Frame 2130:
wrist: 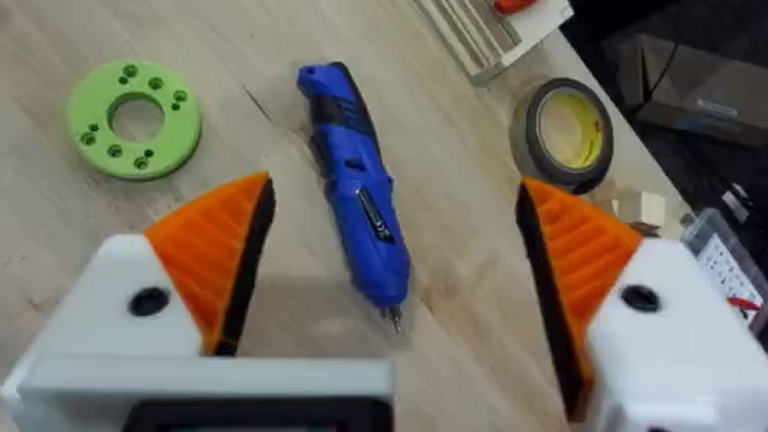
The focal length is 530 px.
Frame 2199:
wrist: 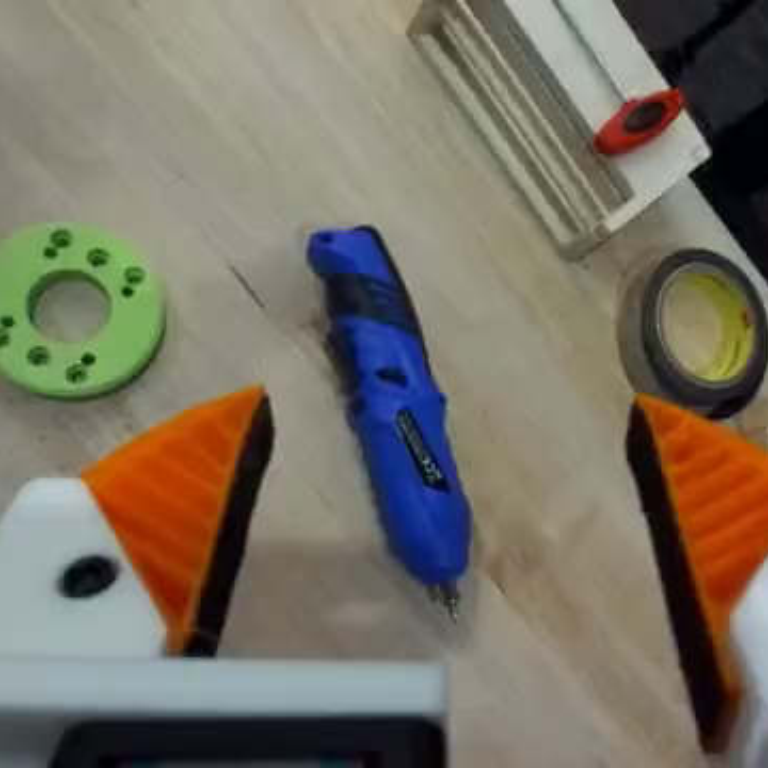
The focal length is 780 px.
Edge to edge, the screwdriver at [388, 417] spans 2.1 inches.
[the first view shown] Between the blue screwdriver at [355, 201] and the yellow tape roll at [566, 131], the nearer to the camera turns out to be the blue screwdriver.
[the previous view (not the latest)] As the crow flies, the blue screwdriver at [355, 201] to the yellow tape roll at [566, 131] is 10.1 inches.
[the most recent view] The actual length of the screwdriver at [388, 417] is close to 8.9 inches.
